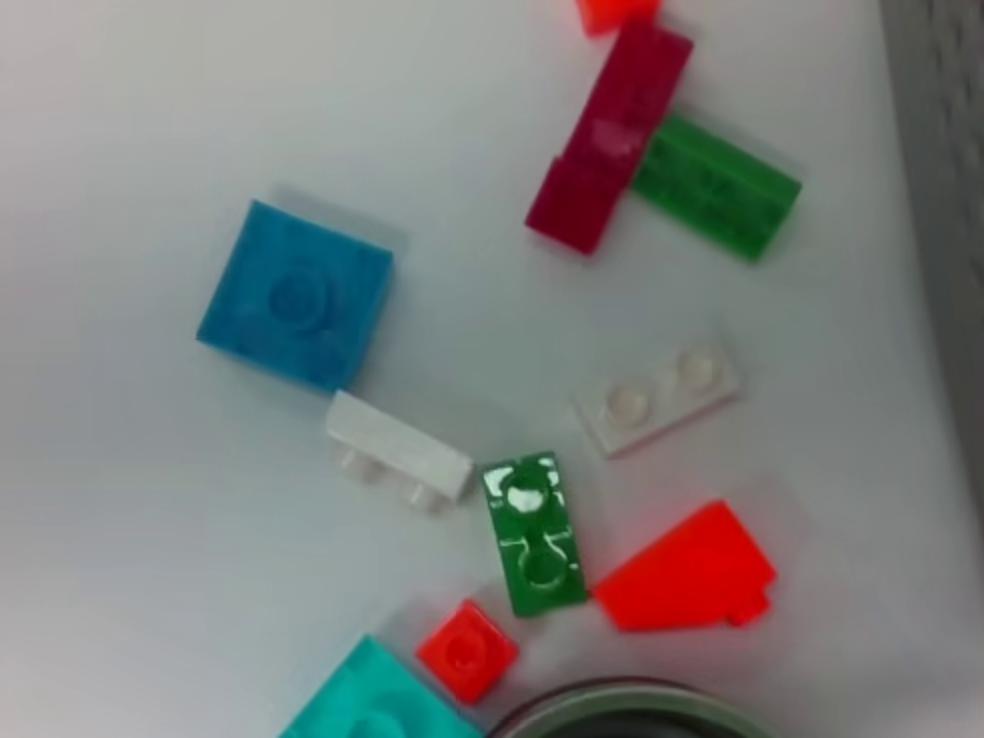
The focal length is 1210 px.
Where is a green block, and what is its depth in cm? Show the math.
Location: (695, 175)
Endpoints: (647, 150), (780, 224)
Span in pixels = sqrt((780 - 647)**2 + (224 - 150)**2) = 152 px
Real span ~ 3.2 cm
Distance from the camera = focal length * real span / span in pixels = 1210 * 3.2 / 152 = 25.5 cm
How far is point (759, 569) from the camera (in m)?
0.240
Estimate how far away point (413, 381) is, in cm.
25.8
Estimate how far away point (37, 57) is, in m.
0.268
